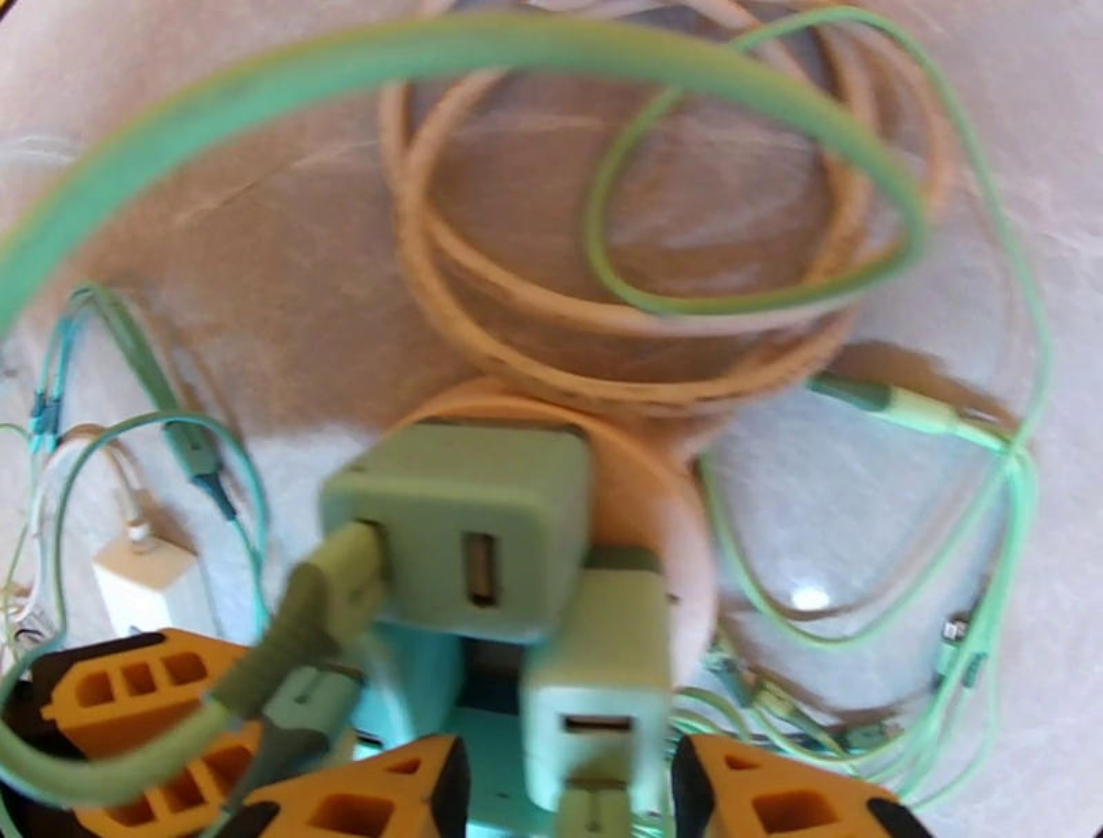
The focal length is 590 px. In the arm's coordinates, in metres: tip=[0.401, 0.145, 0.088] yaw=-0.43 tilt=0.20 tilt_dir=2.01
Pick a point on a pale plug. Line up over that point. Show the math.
Pale plug: at (594, 674)
Where the gripper would land: (585, 739)
Gap right in the picture: about 0.000 m
Gap up in the picture: about 0.013 m
Picture right, in the arm's axes = (cos(yaw), sin(yaw)) = (cos(-0.43), sin(-0.43)) = (0.909, -0.417)
Picture up, in the arm's axes = (-sin(yaw), cos(yaw)) = (0.417, 0.909)
Move = gap right * picture right + gap up * picture up = 0.000 * (0.909, -0.417) + 0.013 * (0.417, 0.909) = (0.005, 0.012) m
Goal = tip + move = (0.401, 0.145) + (0.005, 0.012) = (0.406, 0.157) m
Length of the move = sqrt(0.005^2 + 0.012^2) = 0.013 m
Lined up before moving (within 0.02 m)? 0.013 < 0.02, so yes
